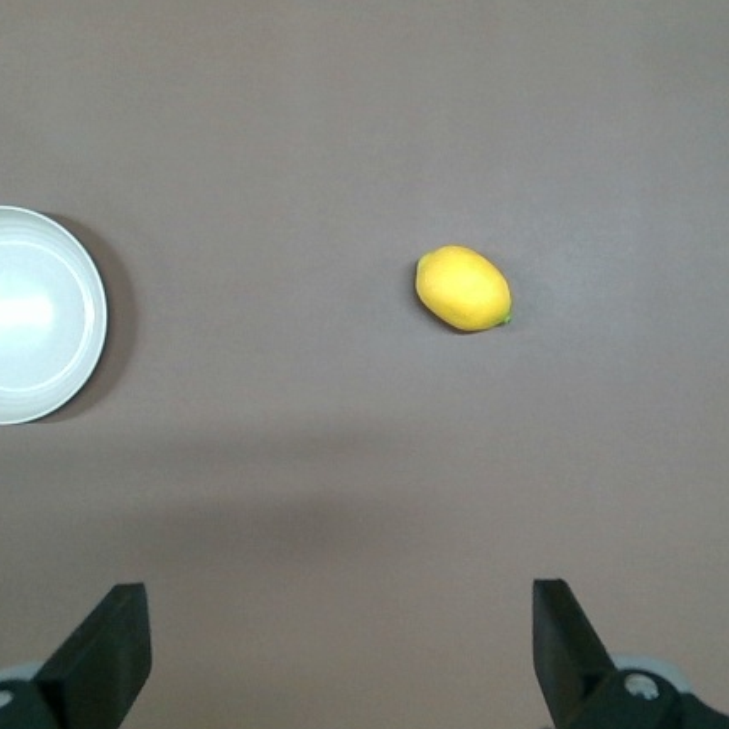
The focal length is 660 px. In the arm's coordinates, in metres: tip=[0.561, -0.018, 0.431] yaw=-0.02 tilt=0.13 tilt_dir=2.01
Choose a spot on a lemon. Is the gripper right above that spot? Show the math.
Lemon: pixel (461, 289)
Spot straight below the gripper: (396, 415)
Gap right in the image ≈ 0.057 m
Gap up in the image ≈ 0.110 m
Image right, in the arm's axes = (cos(yaw), sin(yaw)) = (cos(-0.02), sin(-0.02)) = (1.000, -0.020)
Image up, in the arm's axes = (-sin(yaw), cos(yaw)) = (0.020, 1.000)
Move = gap right × image right + gap up × image up = 0.057 × (1.000, -0.020) + 0.110 × (0.020, 1.000) = (0.059, 0.109) m
Goal = tip + move = (0.561, -0.018) + (0.059, 0.109) = (0.620, 0.091) m
Length of the move = √(0.059² + 0.109²) = 0.124 m
Lined up (within 0.02 m)? 0.124 ≥ 0.02, so no
